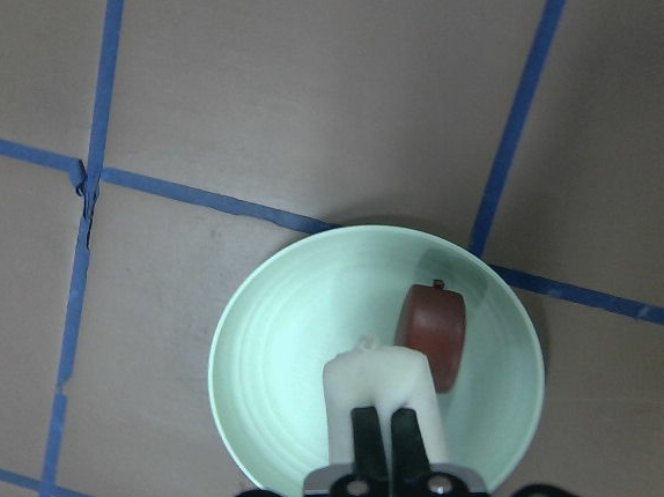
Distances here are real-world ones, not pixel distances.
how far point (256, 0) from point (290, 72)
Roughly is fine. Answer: roughly 0.04m
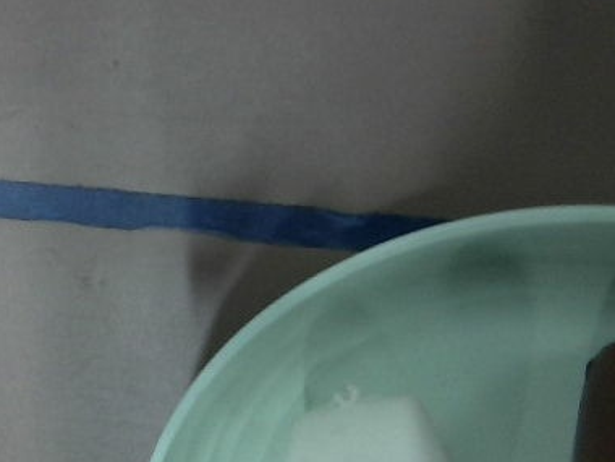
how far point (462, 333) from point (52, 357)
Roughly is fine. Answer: roughly 0.11m
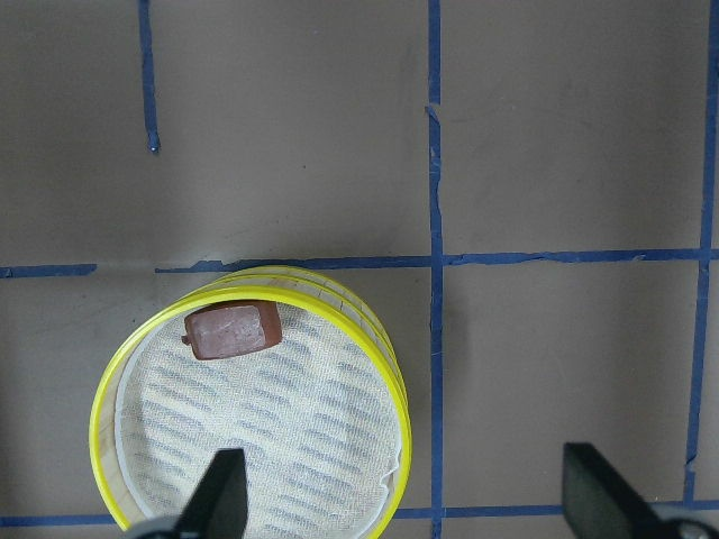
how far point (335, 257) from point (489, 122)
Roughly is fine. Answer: roughly 0.17m
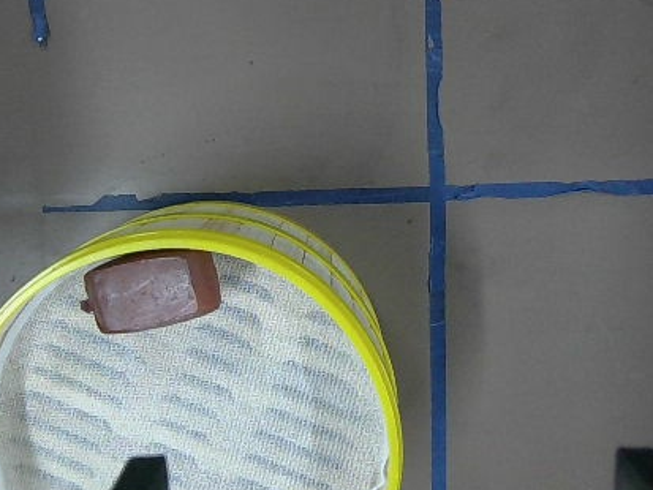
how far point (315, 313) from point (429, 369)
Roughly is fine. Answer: roughly 0.13m
